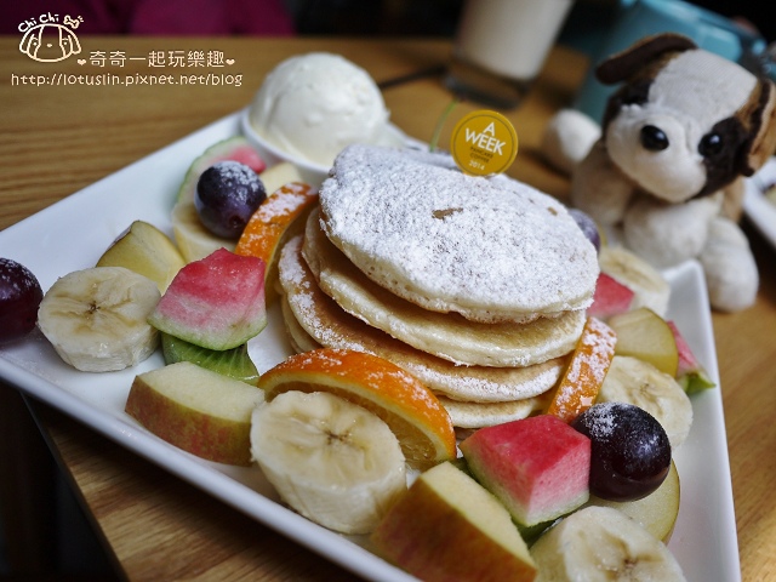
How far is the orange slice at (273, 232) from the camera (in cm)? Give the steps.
Endpoints: (315, 192), (266, 300)
True size: about 4.4 cm
Size in the image = sqrt((315 - 266)^2 + (300 - 192)^2) = 119 px
Focal length: about 630 px
Distance = focal length * true size / size in the image = 630 * 4.4 / 119 = 23.3 cm
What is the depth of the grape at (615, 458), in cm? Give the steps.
Endpoints: (571, 426), (662, 426)
True size: about 2.5 cm
Size in the image = 662 - 571 = 91 px
Distance = focal length * true size / size in the image = 630 * 2.5 / 91 = 17.3 cm
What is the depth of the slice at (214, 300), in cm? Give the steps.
Endpoints: (149, 316), (266, 315)
True size: about 3.5 cm
Size in the image = sqrt((266 - 149)^2 + (316 - 315)^2) = 117 px
Distance = focal length * true size / size in the image = 630 * 3.5 / 117 = 18.8 cm
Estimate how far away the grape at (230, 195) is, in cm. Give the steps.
Endpoints: (248, 166), (205, 228)
True size: about 2.7 cm
Size in the image = sqrt((248 - 205)^2 + (228 - 166)^2) = 75 px
Distance = focal length * true size / size in the image = 630 * 2.7 / 75 = 22.7 cm
